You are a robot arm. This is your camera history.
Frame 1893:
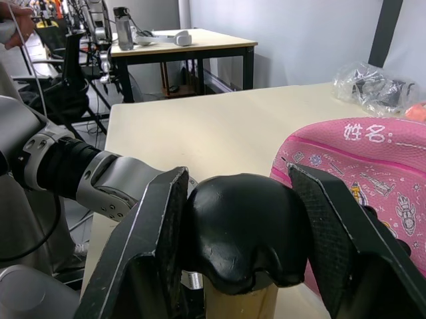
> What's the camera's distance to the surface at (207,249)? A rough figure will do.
approximately 0.07 m
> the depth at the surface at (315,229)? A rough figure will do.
approximately 0.07 m
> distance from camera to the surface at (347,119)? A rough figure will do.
approximately 0.22 m
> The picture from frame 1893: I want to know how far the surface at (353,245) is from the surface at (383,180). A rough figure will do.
approximately 0.19 m
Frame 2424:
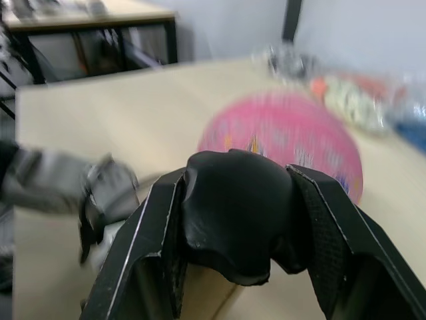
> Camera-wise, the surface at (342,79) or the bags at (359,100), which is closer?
the bags at (359,100)
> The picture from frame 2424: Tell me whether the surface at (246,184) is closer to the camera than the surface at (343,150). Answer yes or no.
yes
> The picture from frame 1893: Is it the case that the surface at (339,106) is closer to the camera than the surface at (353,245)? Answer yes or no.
no
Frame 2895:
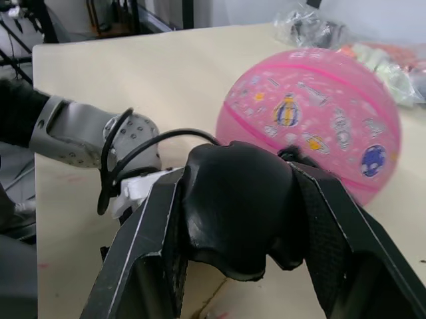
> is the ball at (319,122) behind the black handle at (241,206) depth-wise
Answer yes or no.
yes
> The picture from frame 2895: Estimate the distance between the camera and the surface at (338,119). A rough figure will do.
approximately 0.20 m
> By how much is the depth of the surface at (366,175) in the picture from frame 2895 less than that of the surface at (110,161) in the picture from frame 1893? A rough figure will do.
0.06 m
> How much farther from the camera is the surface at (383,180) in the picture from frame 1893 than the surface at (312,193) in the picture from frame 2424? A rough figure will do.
0.14 m
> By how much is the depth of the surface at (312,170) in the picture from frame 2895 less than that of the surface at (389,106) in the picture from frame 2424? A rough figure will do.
0.44 m
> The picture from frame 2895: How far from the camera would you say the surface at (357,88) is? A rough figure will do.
approximately 0.20 m
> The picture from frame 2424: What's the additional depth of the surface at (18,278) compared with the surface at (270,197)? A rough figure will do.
approximately 0.21 m
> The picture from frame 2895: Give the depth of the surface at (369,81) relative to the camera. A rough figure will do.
approximately 0.21 m
